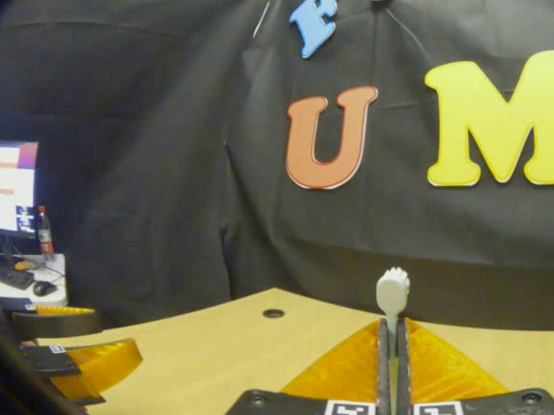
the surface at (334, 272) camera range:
78.0 cm
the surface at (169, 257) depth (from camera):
102.5 cm
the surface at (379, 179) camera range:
69.9 cm
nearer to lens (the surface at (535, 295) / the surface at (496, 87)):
the surface at (535, 295)
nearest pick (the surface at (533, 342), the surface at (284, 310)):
the surface at (533, 342)
